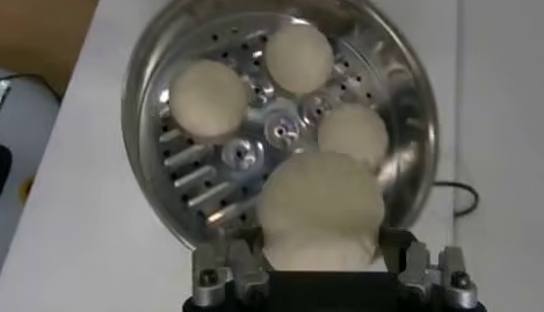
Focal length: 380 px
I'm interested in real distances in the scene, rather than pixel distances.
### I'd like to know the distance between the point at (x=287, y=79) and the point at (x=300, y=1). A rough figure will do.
About 9 cm.

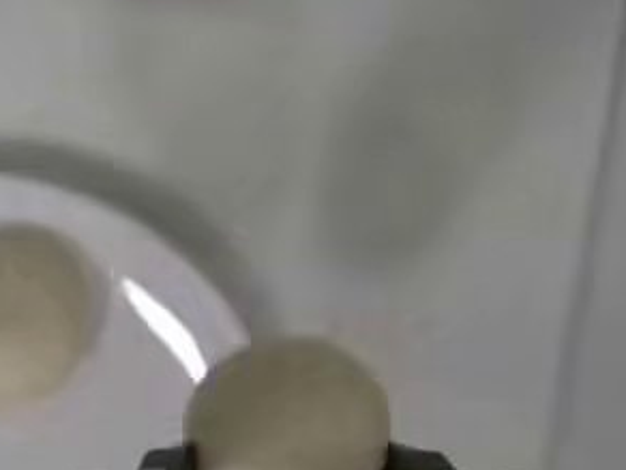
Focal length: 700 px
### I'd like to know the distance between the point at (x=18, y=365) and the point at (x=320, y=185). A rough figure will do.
About 20 cm.

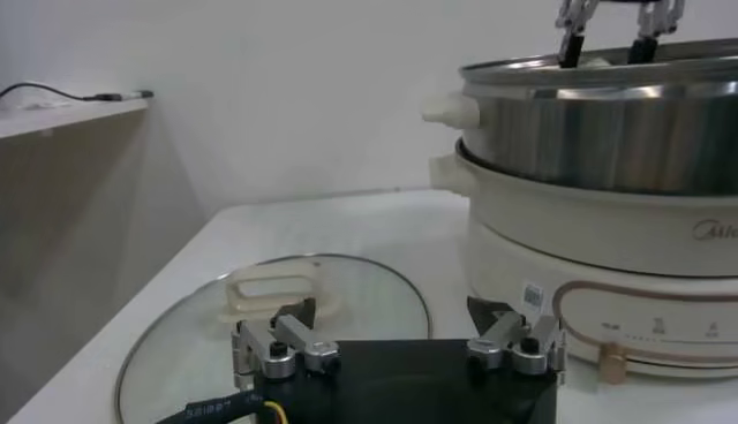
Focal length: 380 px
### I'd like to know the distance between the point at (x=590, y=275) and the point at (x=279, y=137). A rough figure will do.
About 55 cm.

